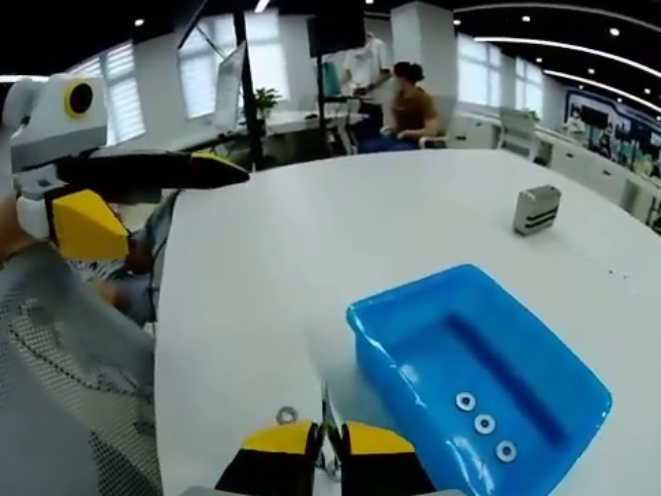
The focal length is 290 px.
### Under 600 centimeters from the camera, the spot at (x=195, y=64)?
yes

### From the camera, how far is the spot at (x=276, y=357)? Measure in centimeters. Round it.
22 centimeters

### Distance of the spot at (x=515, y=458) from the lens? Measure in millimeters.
121 millimeters

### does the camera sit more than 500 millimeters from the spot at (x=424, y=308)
no

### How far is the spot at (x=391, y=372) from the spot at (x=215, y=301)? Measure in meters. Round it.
0.20 meters

